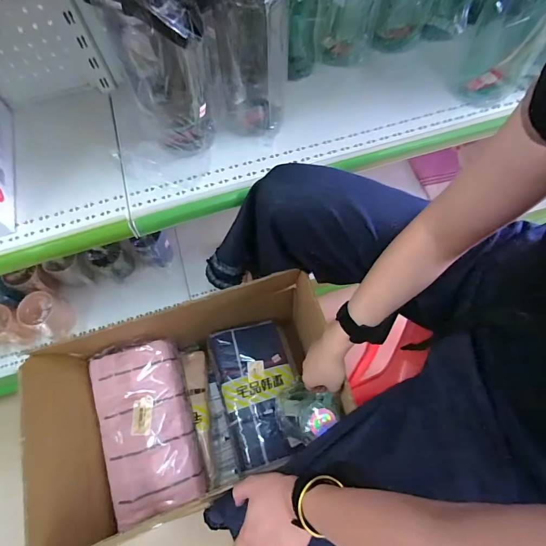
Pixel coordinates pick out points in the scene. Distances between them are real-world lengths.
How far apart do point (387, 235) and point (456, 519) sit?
0.324 metres

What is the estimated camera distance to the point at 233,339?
89.6 centimetres

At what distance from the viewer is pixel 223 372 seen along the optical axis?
85.7 cm

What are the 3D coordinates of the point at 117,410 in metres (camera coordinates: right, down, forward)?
(-0.333, 0.295, 0.739)

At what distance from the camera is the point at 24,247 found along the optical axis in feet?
1.814

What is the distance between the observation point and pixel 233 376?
85.3cm

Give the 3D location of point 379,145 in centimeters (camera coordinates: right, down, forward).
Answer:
(19.1, -22.7, 61.6)

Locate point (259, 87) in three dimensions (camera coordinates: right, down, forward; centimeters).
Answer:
(-2.7, -37.1, 69.1)

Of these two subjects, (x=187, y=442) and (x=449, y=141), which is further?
(x=187, y=442)

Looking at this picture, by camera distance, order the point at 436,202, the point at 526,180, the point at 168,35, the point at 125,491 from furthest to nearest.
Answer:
the point at 125,491
the point at 168,35
the point at 436,202
the point at 526,180

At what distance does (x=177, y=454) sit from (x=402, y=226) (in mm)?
630

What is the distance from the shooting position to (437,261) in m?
0.425

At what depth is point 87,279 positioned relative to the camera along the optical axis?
0.927 meters

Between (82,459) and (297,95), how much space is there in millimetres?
799

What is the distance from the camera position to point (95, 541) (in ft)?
1.768

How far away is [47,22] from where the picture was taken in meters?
0.587

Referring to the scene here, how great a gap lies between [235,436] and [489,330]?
602 mm

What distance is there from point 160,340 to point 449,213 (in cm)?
65.8

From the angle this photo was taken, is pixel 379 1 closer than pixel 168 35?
No

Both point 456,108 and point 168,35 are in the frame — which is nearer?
point 168,35

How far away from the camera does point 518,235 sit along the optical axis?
418mm

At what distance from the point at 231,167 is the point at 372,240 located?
0.287 m

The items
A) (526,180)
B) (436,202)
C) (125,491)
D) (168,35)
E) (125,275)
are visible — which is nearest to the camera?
(526,180)
